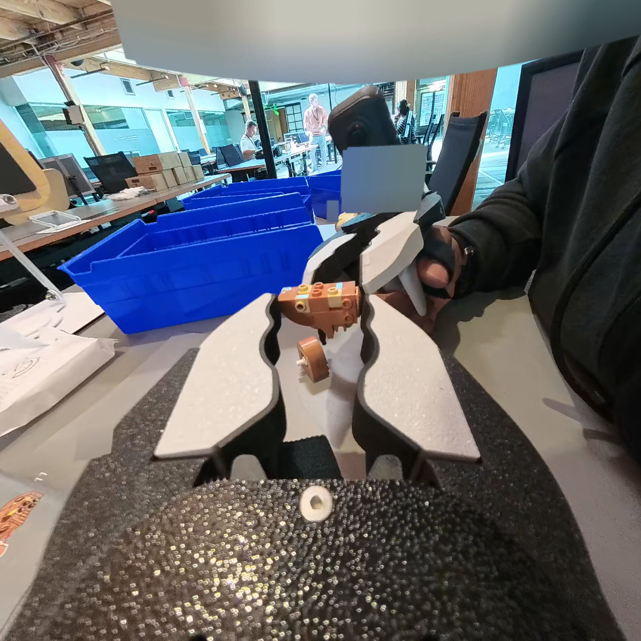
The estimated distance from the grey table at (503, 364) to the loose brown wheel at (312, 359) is 17 cm.
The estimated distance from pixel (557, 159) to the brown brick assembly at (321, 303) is 26 cm.
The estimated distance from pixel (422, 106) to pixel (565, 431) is 579 cm.
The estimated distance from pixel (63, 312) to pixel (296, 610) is 56 cm.
